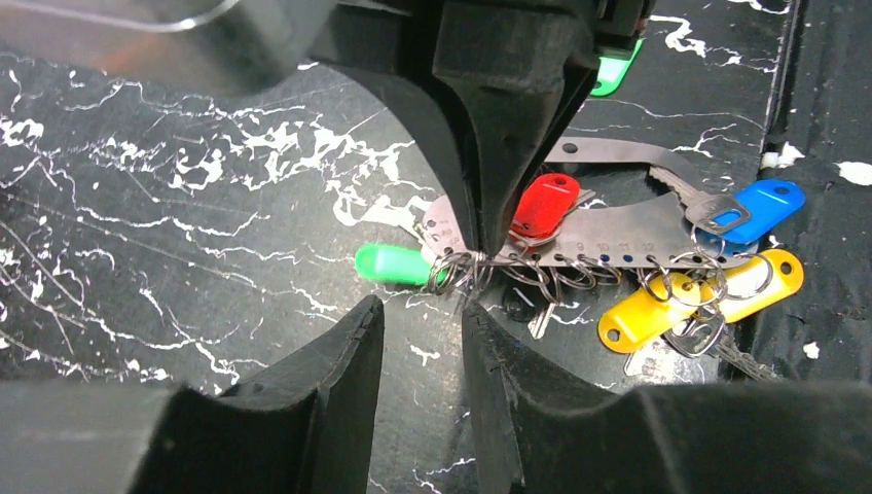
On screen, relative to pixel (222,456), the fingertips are higher.
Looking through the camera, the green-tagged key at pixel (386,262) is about 23 cm away.
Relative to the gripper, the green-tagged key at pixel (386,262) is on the left.
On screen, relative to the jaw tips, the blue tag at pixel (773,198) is higher.
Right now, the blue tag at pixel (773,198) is 17 cm from the gripper tips.
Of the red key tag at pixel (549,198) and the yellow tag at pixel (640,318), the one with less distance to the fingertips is the red key tag.
